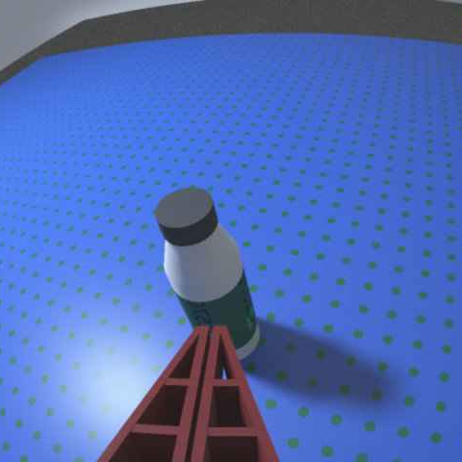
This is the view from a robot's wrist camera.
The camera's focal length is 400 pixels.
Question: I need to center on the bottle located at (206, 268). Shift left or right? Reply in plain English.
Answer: The answer is left.

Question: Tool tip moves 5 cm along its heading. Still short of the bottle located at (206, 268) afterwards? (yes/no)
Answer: Yes

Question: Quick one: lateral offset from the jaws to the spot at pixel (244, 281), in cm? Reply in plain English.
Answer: About 0.4 cm to the right.

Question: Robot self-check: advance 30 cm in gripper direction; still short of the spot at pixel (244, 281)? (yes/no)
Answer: No

